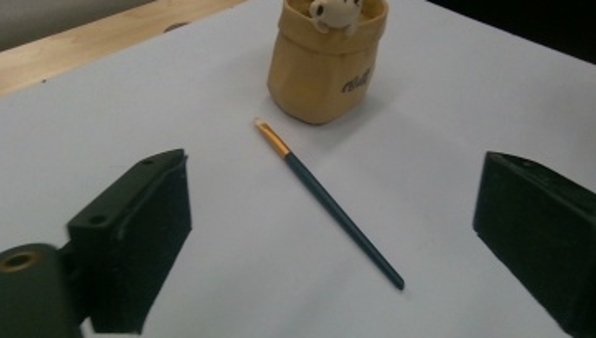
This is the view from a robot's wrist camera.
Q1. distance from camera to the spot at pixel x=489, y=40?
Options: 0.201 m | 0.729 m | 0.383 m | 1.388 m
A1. 0.383 m

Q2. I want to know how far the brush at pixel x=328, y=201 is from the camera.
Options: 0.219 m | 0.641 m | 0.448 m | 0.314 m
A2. 0.219 m

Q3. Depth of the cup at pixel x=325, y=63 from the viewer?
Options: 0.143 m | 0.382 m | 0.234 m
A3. 0.234 m

